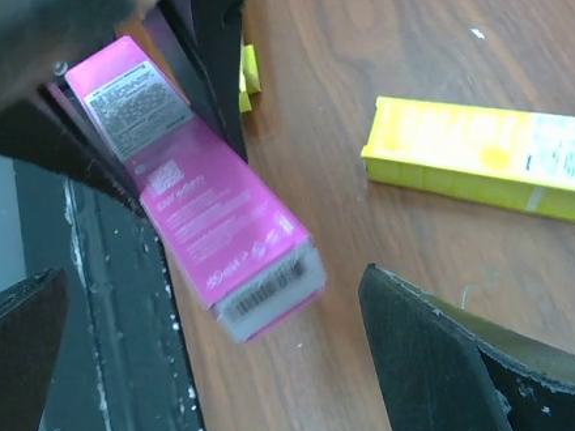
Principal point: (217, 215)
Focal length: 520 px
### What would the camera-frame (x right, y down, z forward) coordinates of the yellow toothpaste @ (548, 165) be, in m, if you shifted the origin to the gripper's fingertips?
[0.155, -0.041, 0.086]

